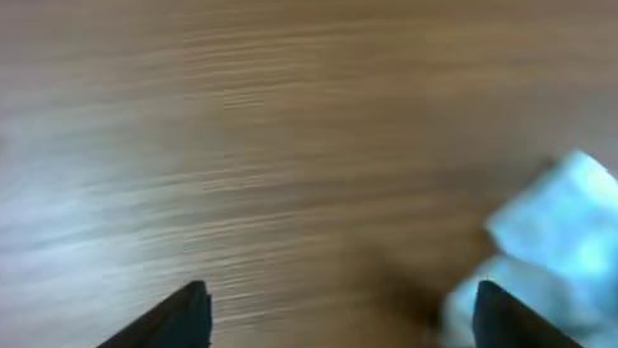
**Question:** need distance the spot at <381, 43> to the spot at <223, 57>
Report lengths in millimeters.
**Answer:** 84 mm

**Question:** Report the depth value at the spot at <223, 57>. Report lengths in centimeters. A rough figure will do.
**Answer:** 22 cm

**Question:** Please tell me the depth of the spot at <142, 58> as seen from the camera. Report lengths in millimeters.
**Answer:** 215 mm

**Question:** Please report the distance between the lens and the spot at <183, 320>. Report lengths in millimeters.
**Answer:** 84 mm

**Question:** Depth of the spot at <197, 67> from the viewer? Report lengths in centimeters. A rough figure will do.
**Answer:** 21 cm

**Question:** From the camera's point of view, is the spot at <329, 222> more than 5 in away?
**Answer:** yes

